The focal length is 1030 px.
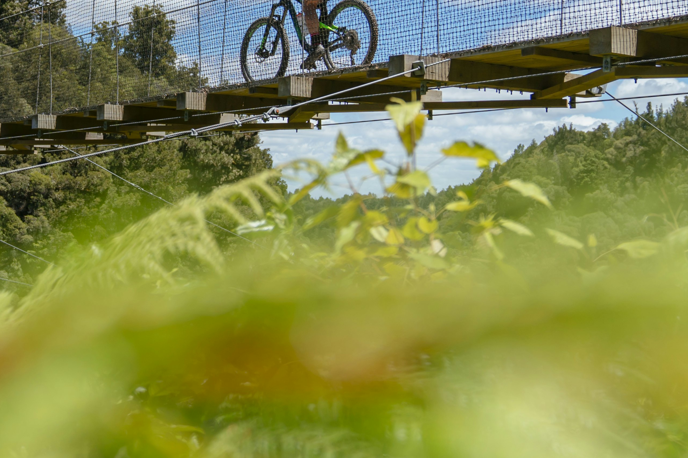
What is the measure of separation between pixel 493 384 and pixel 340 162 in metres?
0.20

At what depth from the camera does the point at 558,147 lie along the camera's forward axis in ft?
3.77

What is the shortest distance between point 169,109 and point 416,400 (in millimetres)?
8170

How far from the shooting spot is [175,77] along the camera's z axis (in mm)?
8427

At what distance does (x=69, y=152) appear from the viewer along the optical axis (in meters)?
14.8

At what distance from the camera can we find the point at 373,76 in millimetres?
6959

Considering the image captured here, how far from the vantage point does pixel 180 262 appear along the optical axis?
68 cm

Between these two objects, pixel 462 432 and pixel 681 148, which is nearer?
pixel 462 432

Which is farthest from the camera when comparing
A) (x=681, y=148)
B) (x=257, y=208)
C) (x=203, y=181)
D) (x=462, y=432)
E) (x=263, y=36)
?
(x=203, y=181)

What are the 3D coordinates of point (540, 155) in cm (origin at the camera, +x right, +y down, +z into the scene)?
(19, -8, 108)

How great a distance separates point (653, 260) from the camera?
26.0 inches

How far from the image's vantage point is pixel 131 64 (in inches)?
351

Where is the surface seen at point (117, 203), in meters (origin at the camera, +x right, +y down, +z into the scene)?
(-1.89, -0.20, 8.44)

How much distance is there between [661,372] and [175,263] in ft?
1.00

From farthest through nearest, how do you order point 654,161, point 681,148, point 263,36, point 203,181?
point 203,181 > point 263,36 > point 681,148 > point 654,161

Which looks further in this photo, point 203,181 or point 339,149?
point 203,181

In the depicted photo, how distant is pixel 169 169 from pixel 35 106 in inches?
275

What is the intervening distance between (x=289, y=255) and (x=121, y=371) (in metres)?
0.19

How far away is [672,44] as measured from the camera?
598cm

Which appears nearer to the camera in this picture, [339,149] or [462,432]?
[462,432]

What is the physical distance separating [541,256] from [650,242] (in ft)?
0.23

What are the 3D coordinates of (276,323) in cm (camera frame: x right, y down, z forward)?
(-4, 5, 54)

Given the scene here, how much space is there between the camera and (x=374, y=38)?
7.04 meters
